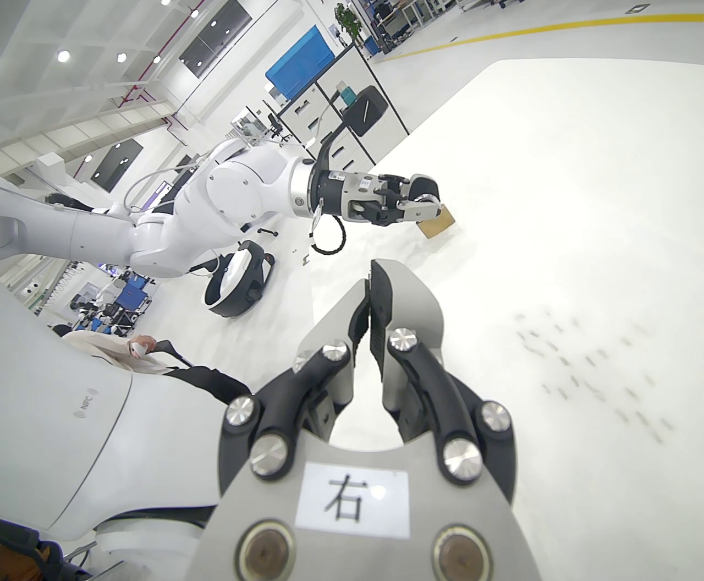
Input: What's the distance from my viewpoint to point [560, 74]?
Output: Point [560, 74] sits about 15.2 inches away.
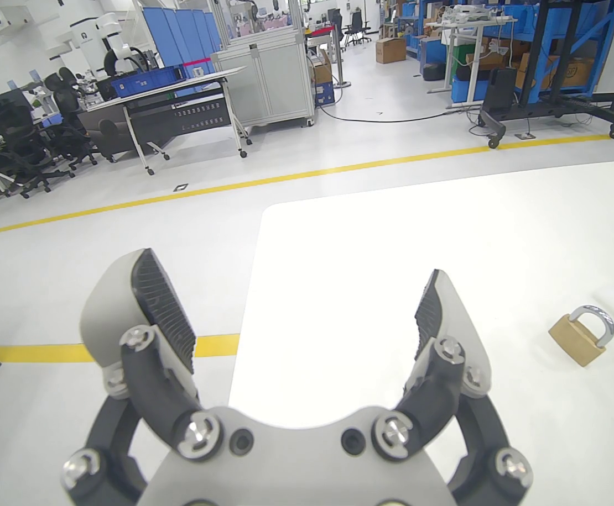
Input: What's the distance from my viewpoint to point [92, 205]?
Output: Point [92, 205] sits about 100.8 inches away.
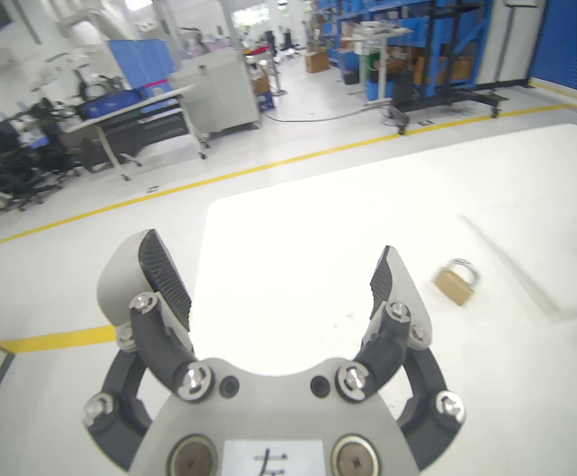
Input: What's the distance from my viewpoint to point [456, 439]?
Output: Point [456, 439] sits about 7.2 inches away.
